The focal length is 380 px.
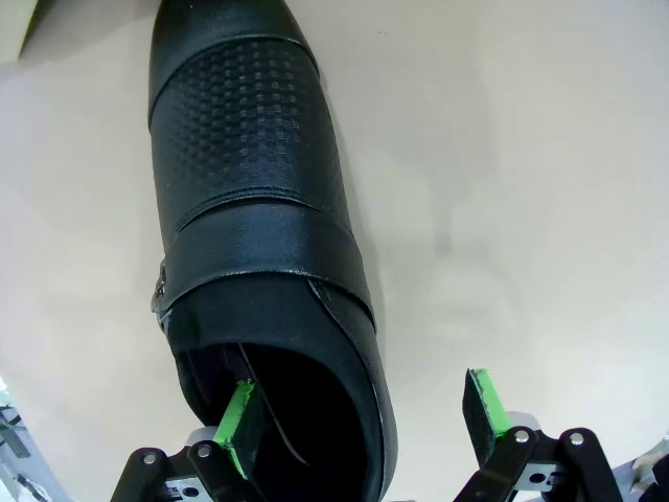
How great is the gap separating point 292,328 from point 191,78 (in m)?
0.098

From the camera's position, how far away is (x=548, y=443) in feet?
0.278

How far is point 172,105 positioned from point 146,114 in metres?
0.067

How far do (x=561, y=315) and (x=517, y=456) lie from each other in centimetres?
12.3

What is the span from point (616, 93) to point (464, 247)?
0.118m

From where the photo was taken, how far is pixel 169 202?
0.122 m

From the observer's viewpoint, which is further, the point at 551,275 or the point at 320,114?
the point at 551,275

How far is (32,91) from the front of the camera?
0.607 feet

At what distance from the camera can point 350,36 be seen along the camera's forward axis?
0.504 feet

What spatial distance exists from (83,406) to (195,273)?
0.240 metres

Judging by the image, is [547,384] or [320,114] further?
[547,384]

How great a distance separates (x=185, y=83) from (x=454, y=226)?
130 millimetres

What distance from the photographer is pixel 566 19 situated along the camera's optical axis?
131mm

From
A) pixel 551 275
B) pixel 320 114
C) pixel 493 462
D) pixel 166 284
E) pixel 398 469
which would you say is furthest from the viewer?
pixel 398 469

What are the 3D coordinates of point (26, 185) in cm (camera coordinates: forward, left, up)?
(20.3, 20.6, 5.4)

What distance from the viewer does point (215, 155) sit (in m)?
0.115

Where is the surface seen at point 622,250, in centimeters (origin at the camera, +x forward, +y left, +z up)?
(15.6, -15.7, 0.7)

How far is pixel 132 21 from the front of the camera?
6.49 inches

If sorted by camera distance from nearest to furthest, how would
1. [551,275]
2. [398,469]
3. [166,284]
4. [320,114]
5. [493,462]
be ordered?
[493,462] → [166,284] → [320,114] → [551,275] → [398,469]

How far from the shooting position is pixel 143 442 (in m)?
0.242

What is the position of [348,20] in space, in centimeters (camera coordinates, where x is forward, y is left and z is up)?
(15.2, -1.2, 11.3)

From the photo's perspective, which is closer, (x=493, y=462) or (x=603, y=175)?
(x=493, y=462)

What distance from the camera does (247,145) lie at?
11.4cm
